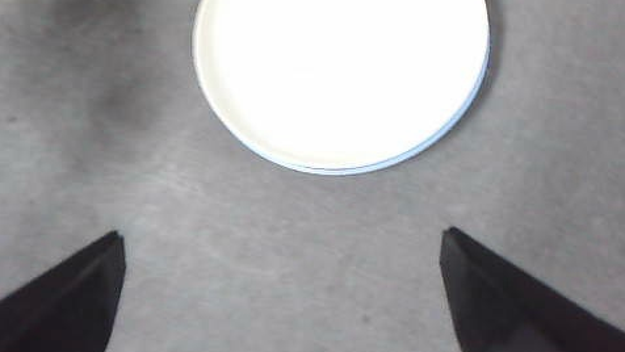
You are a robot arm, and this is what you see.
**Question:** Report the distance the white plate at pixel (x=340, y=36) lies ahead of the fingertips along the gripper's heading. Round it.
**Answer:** Around 32 cm.

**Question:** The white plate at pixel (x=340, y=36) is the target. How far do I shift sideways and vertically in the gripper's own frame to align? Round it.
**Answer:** 4 cm to the right, then 4 cm down.

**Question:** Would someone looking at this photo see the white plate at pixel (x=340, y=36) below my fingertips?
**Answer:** No.

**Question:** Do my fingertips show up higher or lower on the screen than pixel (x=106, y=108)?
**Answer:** Lower.

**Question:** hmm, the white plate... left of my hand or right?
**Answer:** Right.

